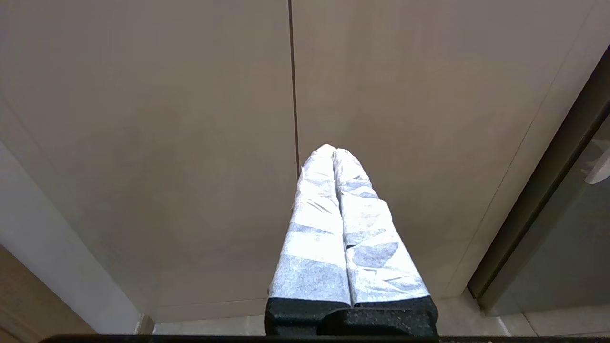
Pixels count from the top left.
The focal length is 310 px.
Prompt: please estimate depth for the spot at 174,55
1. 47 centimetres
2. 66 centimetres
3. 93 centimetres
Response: 1.

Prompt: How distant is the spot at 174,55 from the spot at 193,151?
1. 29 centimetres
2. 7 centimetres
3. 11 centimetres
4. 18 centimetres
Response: 4.

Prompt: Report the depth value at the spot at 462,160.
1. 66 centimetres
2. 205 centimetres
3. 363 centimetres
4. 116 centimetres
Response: 1.

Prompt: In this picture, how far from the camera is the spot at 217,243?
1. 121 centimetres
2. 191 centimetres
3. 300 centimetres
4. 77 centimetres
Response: 4.

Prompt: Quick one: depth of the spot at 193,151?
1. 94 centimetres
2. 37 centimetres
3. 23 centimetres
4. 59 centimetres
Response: 4.

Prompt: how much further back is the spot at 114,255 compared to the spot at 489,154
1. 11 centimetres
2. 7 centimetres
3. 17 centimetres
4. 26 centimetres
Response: 1.

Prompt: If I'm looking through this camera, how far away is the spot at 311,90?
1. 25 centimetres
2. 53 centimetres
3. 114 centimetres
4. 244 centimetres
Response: 2.

